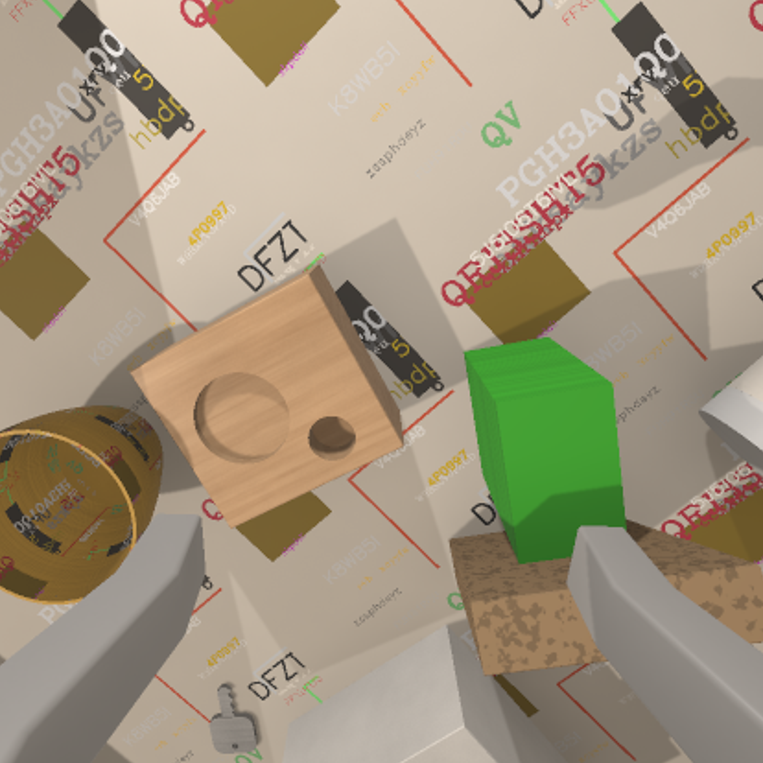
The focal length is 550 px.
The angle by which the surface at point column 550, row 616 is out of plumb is 65°.
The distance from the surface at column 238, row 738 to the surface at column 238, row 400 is 22.3cm.
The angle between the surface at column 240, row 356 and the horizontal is 0°.
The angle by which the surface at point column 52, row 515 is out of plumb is 15°.
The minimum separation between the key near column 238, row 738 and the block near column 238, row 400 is 12.8cm.
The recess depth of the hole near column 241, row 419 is 0.4cm.
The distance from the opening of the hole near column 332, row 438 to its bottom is 1.4cm.
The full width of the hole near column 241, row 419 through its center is 4.1cm.
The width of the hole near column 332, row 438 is 2.0cm.
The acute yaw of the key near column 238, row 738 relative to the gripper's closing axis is 81°.
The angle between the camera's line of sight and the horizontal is 72°.
